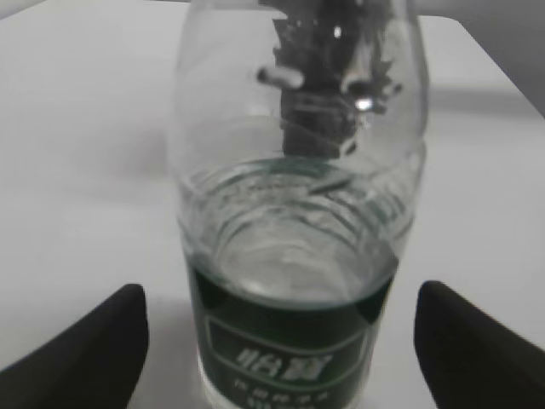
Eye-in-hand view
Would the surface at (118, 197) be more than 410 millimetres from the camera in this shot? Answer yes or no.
no
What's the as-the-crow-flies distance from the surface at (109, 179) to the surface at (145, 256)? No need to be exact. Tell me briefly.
The surface at (109, 179) and the surface at (145, 256) sit about 7 centimetres from each other.
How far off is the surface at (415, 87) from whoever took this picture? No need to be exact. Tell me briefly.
The camera is separated from the surface at (415, 87) by 37 centimetres.
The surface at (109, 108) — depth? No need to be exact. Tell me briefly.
The estimated depth of the surface at (109, 108) from the camera is 30 centimetres.
